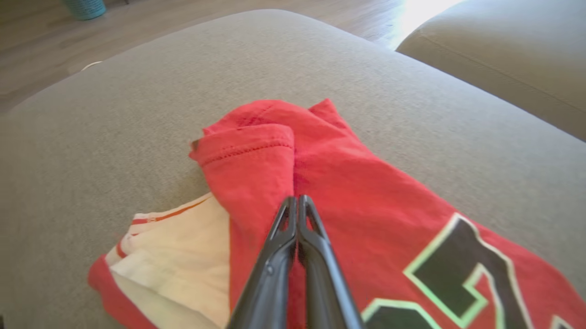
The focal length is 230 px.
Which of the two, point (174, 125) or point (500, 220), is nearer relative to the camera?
point (500, 220)

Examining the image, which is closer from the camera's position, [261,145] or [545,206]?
[261,145]

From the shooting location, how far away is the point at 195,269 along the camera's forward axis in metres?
0.140

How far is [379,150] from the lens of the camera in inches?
8.04

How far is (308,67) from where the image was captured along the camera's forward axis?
0.304m

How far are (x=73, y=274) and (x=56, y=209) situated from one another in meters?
0.062

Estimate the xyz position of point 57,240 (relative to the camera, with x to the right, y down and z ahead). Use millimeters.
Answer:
(-177, 57, 164)

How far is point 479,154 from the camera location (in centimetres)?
20.0

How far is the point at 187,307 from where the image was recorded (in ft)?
0.408

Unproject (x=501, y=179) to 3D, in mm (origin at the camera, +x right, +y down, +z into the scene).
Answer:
(171, 12, 182)

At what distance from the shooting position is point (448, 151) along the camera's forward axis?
20.5 cm

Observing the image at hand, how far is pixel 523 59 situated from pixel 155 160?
648 millimetres

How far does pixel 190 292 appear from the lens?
0.129 metres

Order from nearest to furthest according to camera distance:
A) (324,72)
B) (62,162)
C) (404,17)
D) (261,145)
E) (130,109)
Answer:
1. (261,145)
2. (62,162)
3. (130,109)
4. (324,72)
5. (404,17)

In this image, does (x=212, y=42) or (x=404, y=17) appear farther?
(x=404, y=17)

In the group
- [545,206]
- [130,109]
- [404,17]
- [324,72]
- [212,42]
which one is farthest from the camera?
[404,17]

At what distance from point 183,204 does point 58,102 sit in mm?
231

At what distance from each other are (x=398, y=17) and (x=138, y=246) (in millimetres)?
1989

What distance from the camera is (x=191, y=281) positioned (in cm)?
13.4

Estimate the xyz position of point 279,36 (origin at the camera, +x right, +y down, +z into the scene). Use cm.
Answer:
(-2.1, -20.7, 36.4)

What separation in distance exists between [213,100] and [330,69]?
6.01 inches

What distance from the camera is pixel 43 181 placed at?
0.630 ft

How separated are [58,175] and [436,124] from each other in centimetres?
35.6
